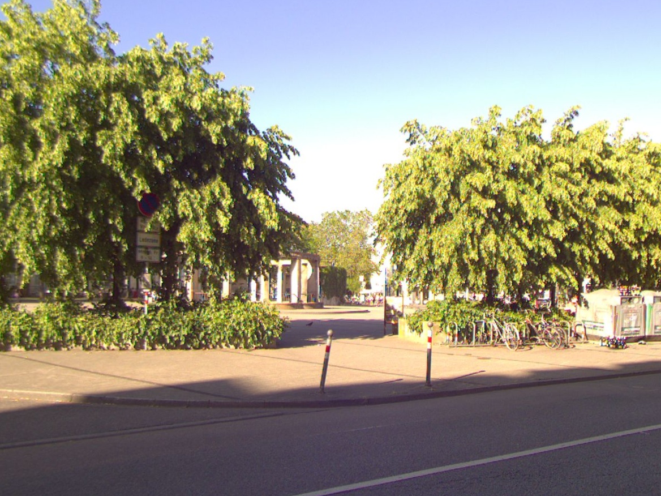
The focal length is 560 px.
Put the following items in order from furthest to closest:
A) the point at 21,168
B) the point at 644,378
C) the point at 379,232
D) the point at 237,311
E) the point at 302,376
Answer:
the point at 379,232
the point at 237,311
the point at 21,168
the point at 644,378
the point at 302,376

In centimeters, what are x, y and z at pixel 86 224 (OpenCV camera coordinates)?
(-537, -48, 1256)

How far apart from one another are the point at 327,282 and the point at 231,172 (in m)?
58.2

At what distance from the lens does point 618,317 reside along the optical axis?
54.1ft

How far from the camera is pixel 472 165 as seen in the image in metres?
16.0

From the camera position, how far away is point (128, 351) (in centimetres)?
1246

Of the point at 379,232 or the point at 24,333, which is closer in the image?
the point at 24,333

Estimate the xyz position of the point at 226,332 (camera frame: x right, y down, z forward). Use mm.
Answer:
(-2572, 2024, 13892)

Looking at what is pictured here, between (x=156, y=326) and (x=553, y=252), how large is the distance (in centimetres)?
1239

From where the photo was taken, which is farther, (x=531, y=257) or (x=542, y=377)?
(x=531, y=257)

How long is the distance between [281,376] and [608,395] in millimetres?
5285

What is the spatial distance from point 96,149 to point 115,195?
120 cm

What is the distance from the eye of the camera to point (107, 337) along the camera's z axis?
1334 centimetres

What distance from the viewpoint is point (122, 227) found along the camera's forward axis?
13473 millimetres

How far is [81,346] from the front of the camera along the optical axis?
13354 mm

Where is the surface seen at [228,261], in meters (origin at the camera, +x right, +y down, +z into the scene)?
(-2.56, 0.34, 14.24)

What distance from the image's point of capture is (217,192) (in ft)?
43.9

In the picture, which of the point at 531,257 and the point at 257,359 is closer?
the point at 257,359

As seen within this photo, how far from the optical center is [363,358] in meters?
12.1

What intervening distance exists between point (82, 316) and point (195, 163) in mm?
4387

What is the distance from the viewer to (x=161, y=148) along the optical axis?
1321 cm

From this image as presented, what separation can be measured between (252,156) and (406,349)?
6.12 metres

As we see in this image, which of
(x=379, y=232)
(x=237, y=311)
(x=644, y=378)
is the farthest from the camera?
(x=379, y=232)
